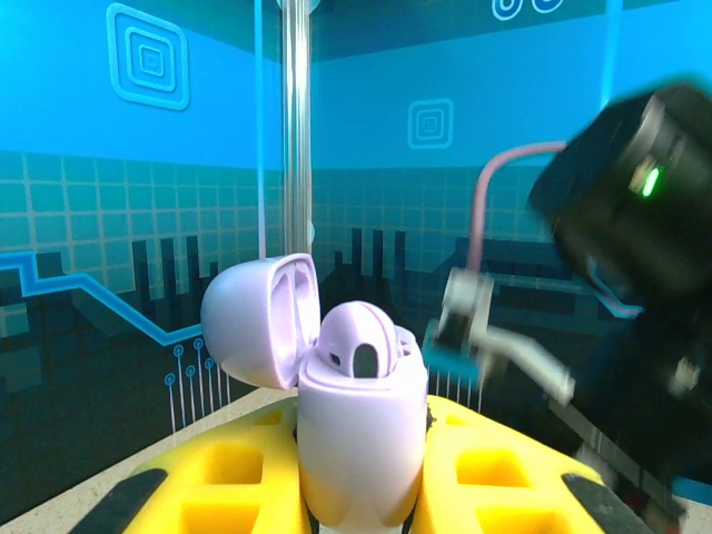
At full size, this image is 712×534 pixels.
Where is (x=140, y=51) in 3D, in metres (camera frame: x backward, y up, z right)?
(-0.557, 0.279, -0.280)

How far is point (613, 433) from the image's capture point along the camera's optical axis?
0.18 m

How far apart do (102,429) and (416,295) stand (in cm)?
49.9

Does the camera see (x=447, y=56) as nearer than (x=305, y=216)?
Yes

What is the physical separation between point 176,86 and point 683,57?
656 mm

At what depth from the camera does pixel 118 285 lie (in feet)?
1.84

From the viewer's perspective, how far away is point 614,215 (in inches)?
6.08

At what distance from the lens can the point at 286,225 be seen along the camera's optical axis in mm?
822

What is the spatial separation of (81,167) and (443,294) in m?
0.54

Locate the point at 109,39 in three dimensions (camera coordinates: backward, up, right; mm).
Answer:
(-523, 277, -301)

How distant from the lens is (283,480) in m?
0.06

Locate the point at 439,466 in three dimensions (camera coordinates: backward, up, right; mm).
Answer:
(-68, -32, 13)

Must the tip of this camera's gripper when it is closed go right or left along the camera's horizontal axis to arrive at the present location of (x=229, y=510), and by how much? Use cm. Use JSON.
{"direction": "left", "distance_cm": 1.8}

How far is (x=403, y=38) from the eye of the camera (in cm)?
68.9

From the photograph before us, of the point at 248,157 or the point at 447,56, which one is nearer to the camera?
the point at 447,56

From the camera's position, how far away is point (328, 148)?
791 millimetres

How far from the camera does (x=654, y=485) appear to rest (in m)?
0.17

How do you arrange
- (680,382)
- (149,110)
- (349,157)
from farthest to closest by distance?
1. (349,157)
2. (149,110)
3. (680,382)

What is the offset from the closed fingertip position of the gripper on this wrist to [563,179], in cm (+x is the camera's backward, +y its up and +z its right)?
(-8.7, 7.1, 8.6)

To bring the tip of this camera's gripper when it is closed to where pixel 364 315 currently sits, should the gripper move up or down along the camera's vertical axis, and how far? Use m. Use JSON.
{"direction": "up", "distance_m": 0.027}

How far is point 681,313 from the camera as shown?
17.5 cm

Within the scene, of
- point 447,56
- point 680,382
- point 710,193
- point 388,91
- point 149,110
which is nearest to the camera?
point 710,193

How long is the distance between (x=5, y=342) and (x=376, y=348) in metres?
0.55

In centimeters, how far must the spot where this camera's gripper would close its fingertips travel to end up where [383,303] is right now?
68.9

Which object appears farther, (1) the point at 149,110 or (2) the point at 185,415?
(2) the point at 185,415

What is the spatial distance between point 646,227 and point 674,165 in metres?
0.02

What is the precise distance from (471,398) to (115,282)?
0.57 meters
